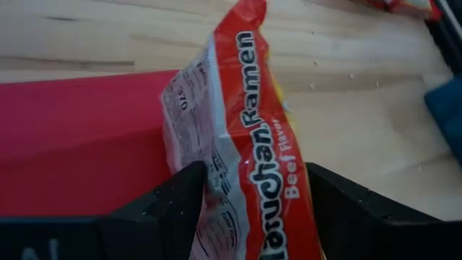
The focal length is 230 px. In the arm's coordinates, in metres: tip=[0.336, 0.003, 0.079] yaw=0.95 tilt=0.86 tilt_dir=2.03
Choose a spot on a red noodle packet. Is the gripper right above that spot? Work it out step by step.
Red noodle packet: at (245, 159)
Spot straight below the gripper: (254, 172)
Gap right in the picture ≈ -0.017 m
Gap up in the picture ≈ -0.001 m
Picture right, in the arm's axes = (cos(yaw), sin(yaw)) = (cos(0.95), sin(0.95)) = (0.582, 0.813)
Picture up, in the arm's axes = (-sin(yaw), cos(yaw)) = (-0.813, 0.582)
Move = gap right * picture right + gap up * picture up = -0.017 * (0.582, 0.813) + (-0.001) * (-0.813, 0.582) = (-0.009, -0.014) m
Goal = tip + move = (0.336, 0.003) + (-0.009, -0.014) = (0.327, -0.011) m
Length of the move = sqrt((-0.009)^2 + (-0.014)^2) = 0.017 m
Lined up (within 0.02 m)? 0.017 < 0.02, so yes
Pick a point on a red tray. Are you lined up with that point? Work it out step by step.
Red tray: at (80, 145)
Spot straight below the gripper: (254, 172)
Gap right in the picture ≈ -0.079 m
Gap up in the picture ≈ 0.027 m
Picture right, in the arm's axes = (cos(yaw), sin(yaw)) = (cos(0.95), sin(0.95)) = (0.582, 0.813)
Picture up, in the arm's axes = (-sin(yaw), cos(yaw)) = (-0.813, 0.582)
Move = gap right * picture right + gap up * picture up = -0.079 * (0.582, 0.813) + 0.027 * (-0.813, 0.582) = (-0.068, -0.049) m
Goal = tip + move = (0.336, 0.003) + (-0.068, -0.049) = (0.268, -0.046) m
Length of the move = sqrt((-0.068)^2 + (-0.049)^2) = 0.084 m
Lined up (within 0.02 m)? 0.084 >= 0.02, so no
